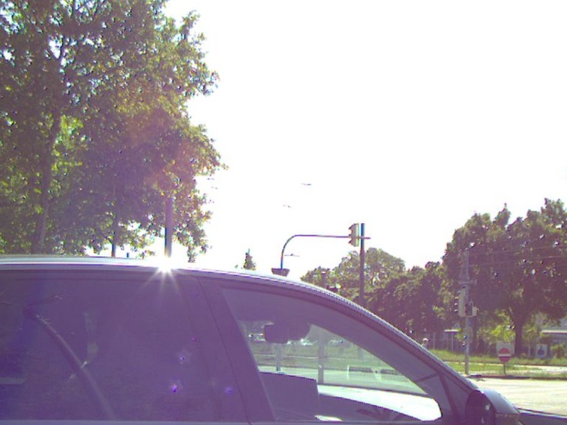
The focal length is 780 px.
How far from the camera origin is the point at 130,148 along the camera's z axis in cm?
2098

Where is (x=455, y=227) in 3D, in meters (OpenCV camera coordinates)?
(14.10, 1.41, 68.53)

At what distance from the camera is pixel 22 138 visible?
63.2ft

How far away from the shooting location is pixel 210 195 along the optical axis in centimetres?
3534

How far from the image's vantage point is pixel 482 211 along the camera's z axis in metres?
69.8

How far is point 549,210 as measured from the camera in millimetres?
68594

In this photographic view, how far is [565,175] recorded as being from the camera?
51.3ft

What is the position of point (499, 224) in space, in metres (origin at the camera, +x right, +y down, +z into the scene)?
(16.62, 1.13, 64.72)

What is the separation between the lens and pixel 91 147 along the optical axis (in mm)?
21116

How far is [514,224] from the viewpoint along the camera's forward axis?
66237 millimetres

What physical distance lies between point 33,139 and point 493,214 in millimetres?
53041

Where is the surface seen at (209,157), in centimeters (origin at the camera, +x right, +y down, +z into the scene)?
(-260, -176, 2686)

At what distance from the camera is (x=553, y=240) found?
6805 centimetres
